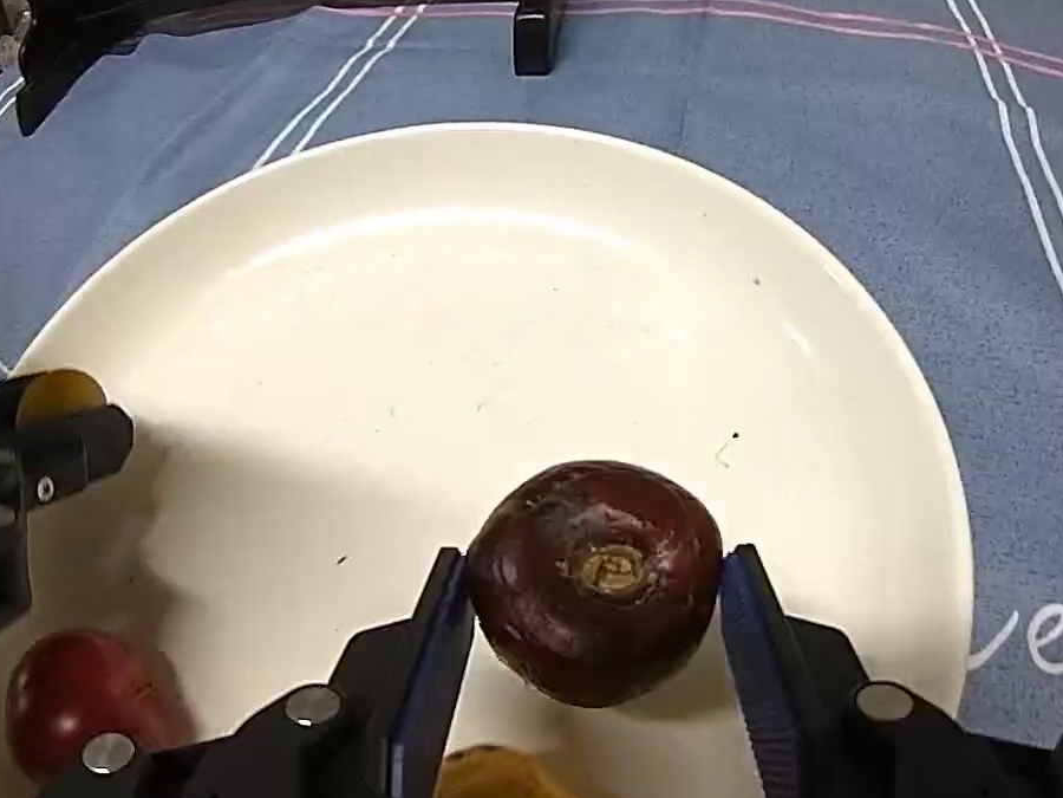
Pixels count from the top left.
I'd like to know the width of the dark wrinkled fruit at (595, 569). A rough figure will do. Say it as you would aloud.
Four centimetres
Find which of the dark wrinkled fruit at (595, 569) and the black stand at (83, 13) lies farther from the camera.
The black stand
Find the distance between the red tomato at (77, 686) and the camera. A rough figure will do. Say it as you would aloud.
Eleven centimetres
